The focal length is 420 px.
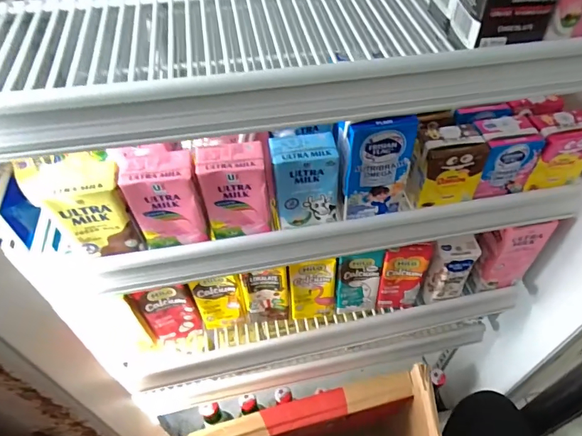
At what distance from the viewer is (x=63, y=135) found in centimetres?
28.2

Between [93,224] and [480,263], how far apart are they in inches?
16.72

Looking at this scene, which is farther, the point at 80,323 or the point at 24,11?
the point at 80,323

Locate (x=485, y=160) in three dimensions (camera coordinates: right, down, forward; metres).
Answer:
(0.162, -0.048, 0.343)

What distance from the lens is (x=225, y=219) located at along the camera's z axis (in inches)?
13.75

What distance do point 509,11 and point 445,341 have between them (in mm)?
529

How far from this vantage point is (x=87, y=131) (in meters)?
0.296

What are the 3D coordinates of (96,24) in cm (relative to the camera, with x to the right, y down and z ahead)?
(-14.4, -14.4, 32.6)

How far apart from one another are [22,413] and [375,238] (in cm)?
32.4

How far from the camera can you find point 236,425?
19.05 inches

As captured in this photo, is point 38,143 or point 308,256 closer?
point 38,143

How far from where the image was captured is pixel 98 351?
1.987 feet

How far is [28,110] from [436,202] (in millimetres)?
309

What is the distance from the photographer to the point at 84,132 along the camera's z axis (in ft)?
0.964

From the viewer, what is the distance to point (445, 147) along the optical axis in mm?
339

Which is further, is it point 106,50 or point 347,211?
point 347,211

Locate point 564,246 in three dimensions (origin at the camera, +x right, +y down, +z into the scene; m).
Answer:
(0.310, 0.032, 0.459)

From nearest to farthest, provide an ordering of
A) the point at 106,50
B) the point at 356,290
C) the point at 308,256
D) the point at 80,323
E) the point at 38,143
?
1. the point at 38,143
2. the point at 106,50
3. the point at 308,256
4. the point at 356,290
5. the point at 80,323

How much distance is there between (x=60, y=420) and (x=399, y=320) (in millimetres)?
370

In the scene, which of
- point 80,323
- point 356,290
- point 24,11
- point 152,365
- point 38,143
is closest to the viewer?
point 38,143

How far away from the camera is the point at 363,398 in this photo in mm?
505

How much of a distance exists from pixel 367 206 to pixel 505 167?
0.128m

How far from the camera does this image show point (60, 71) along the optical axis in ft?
0.946
